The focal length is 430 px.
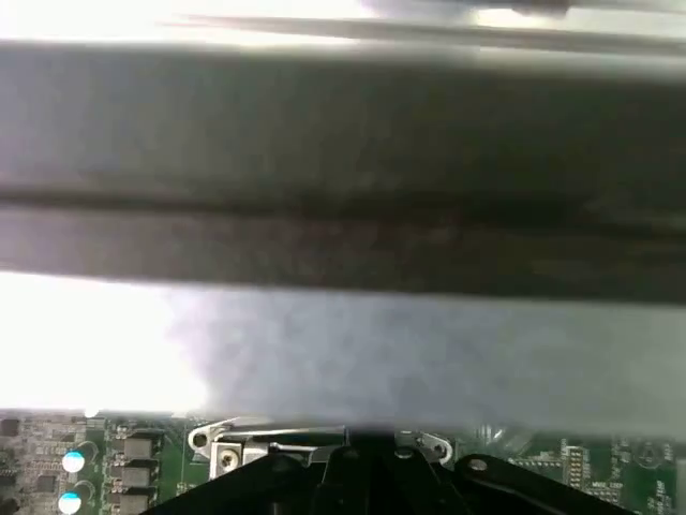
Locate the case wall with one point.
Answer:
[343, 161]

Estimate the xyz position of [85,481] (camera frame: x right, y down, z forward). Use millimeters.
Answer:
(-99, 85, 163)

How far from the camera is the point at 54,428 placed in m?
0.165

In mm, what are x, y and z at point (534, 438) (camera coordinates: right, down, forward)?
(77, 70, 168)

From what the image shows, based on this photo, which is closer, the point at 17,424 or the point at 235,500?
the point at 235,500

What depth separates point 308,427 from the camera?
6.60 inches

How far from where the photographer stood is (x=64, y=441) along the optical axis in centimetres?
16.4

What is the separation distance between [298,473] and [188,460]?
0.084 metres

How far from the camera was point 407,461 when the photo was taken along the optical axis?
10.4 cm

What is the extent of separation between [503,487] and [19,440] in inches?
6.97

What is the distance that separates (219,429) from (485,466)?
10.3 centimetres

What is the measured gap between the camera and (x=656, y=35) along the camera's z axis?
20.2 cm

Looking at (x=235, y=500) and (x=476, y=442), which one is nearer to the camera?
(x=235, y=500)

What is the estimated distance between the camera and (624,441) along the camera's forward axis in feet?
0.552

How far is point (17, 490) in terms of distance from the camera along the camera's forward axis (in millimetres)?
163

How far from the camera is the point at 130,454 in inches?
6.27

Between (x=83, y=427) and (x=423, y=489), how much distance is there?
142mm
